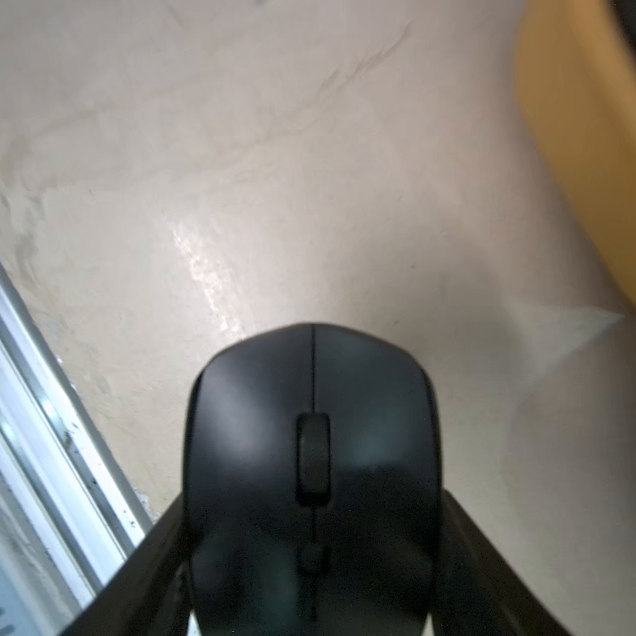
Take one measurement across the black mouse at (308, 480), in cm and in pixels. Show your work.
True size ≈ 5.5 cm
Endpoints: (183, 480), (440, 480)
Size in pixels = 440 - 183 = 257 px
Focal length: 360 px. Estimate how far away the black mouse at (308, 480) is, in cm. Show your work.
Depth = focal length × true size / size in pixels = 360 × 5.5 / 257 = 7.7 cm
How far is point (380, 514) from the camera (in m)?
0.07
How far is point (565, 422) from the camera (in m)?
0.15
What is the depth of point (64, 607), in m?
0.20
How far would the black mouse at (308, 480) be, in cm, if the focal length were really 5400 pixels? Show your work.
Depth = focal length × true size / size in pixels = 5400 × 5.5 / 257 = 115.6 cm
